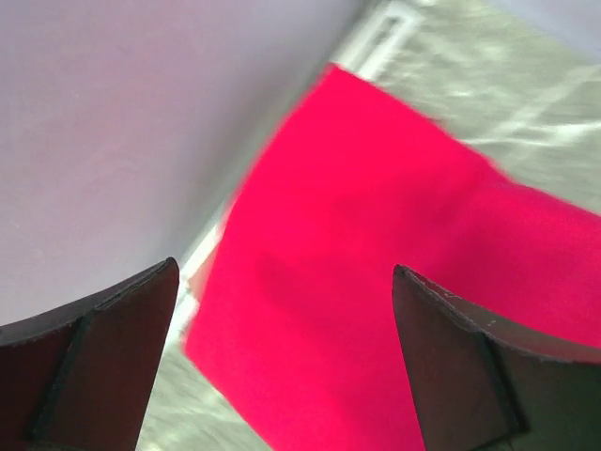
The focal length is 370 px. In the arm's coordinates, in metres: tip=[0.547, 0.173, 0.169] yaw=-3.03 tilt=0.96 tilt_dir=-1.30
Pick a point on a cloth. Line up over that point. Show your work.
Cloth: at (360, 188)
Spot straight below the gripper: (326, 263)
Error right in the picture ≈ 0.023 m
Error up in the picture ≈ 0.054 m
Picture right, in the arm's axes = (cos(yaw), sin(yaw)) = (cos(-3.03), sin(-3.03)) = (-0.994, -0.111)
Picture up, in the arm's axes = (-sin(yaw), cos(yaw)) = (0.111, -0.994)
Move = error right × picture right + error up × picture up = 0.023 × (-0.994, -0.111) + 0.054 × (0.111, -0.994) = (-0.017, -0.056) m
Goal = tip + move = (0.547, 0.173) + (-0.017, -0.056) = (0.530, 0.117) m
Distance to move = √((-0.017)² + (-0.056)²) = 0.059 m
Already lined up (within 0.02 m)? 0.059 ≥ 0.02, so no
